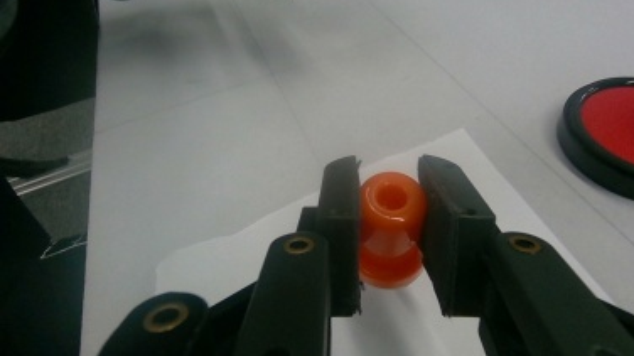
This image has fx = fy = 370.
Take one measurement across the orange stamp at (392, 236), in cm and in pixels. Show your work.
Physical span ≈ 2.8 cm
Endpoints: (391, 288), (394, 173)
Apparent span = √((394 - 391)² + (288 - 173)²) = 115 px
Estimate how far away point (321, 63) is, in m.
0.23
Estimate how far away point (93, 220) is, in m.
0.17
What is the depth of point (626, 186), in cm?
14.7
